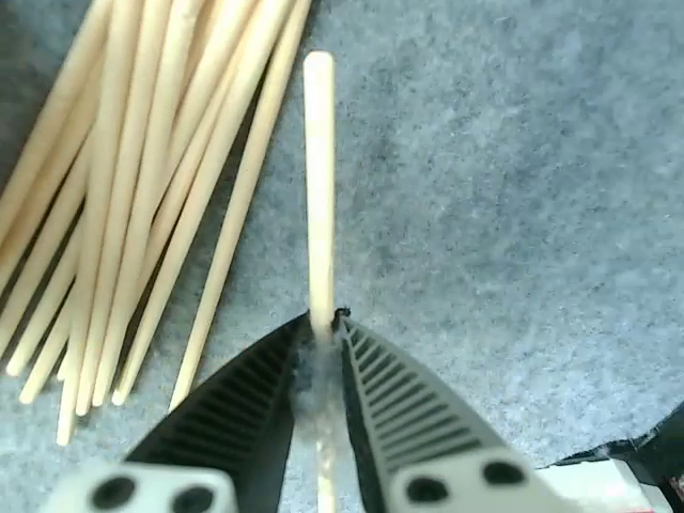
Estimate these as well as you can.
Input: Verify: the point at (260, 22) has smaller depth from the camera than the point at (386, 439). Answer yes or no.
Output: No.
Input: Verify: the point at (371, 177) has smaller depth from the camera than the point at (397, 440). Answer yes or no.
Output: No.
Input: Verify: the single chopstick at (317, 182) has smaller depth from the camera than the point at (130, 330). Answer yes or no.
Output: Yes.
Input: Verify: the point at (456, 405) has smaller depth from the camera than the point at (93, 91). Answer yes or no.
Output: Yes.
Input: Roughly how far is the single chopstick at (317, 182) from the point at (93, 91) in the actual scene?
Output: 64 millimetres.
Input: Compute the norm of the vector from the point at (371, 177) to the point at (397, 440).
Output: 79 millimetres.
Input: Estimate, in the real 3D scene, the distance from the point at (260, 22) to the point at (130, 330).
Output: 115 millimetres.
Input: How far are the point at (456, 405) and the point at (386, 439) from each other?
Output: 16 millimetres.
